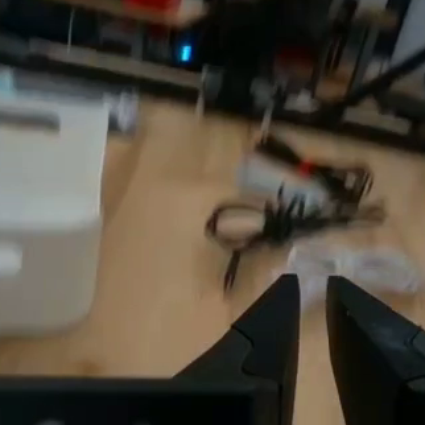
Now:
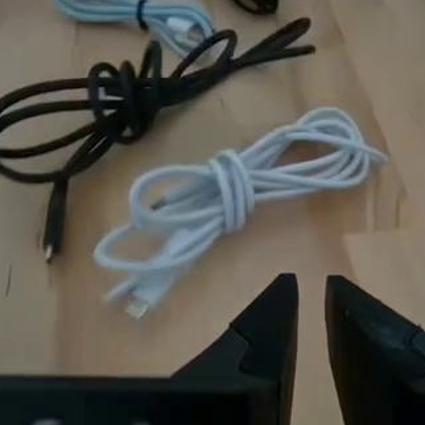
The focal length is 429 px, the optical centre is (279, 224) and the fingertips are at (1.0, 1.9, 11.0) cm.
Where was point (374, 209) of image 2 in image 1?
[420, 314]
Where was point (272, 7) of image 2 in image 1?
[357, 200]
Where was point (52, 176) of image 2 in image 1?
[233, 248]
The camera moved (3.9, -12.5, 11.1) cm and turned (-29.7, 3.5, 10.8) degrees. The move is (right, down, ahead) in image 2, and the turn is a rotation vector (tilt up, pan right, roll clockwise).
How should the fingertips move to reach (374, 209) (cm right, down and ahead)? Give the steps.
In image 1: (420, 314)
Lens distortion: small
Corrected for the turn = (420, 314) rotated by (29.7, -3.5, -10.8) degrees = (389, 60)
Shift in y = 60 - 209 = -149 px
Pixels from centre = 60 - 224 = -164 px
Depth = (focal length × move down - pixels from centre × move ahead) / shift = (429 × (-12.5) - (-164) × 11.1) / (-149) = (-5362.5 - (-1820.4)) / (-149) = -3542.1 / (-149) = 23.8 cm
Right of the camera = (x - centre x) × depth / focal length = (374 - 279) × 23.8 / 429 = 5.3 cm
Down from the camera = (y - centre y) × depth / focal length = (209 - 224) × 23.8 / 429 = -0.8 cm
Offset = (right, down, depth) - fingertips = (5.3, -0.8, 23.8) - (1.0, 1.9, 11.0) = (4.3, -2.7, 12.8) cm
Is that point where the fingertips would close? no
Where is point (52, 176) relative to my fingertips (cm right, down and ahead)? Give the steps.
In image 1: (233, 248)
Lens distortion: small
Corrected for the turn = (233, 248) rotated by (29.7, -3.5, -10.8) degrees = (182, 23)
Shift in y = 23 - 176 = -153 px
Pixels from centre = 23 - 224 = -201 px
Depth = (focal length × move down - pixels from centre × move ahead) / shift = (429 × (-12.5) - (-201) × 11.1) / (-153) = (-5362.5 - (-2231.1)) / (-153) = -3131.4 / (-153) = 20.5 cm
Right of the camera ≈ -11.0 cm
Down from the camera ≈ -2.3 cm
Offset = (right, down, depth) - fingertips = (-11.0, -2.3, 20.5) - (1.0, 1.9, 11.0) = (-12.0, -4.2, 9.5) cm
Is that point where the fingertips would close? no
